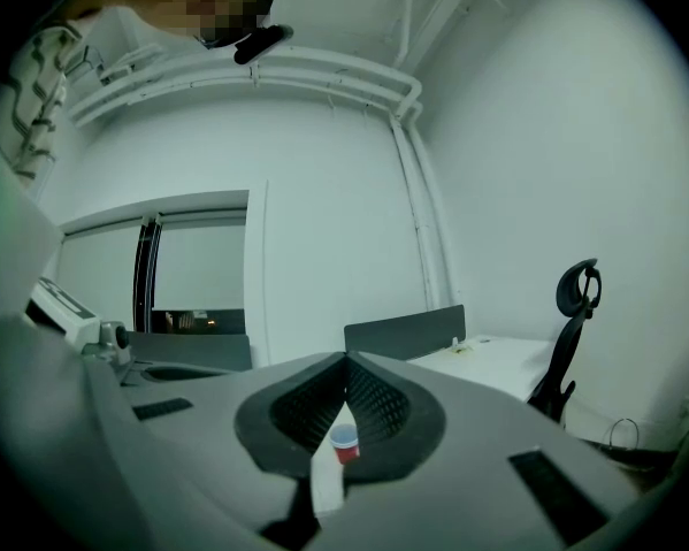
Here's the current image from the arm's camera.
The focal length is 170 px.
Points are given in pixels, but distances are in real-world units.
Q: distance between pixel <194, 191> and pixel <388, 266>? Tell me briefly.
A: Around 122.9 cm.
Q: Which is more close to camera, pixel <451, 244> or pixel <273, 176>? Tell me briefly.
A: It's pixel <273, 176>.
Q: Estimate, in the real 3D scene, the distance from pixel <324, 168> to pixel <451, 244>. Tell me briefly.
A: Around 100.3 cm, point to point.
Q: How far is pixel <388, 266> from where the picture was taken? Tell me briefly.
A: 101.8 cm from the camera.
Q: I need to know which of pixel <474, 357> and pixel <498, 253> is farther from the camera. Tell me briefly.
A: Looks like pixel <498, 253>.
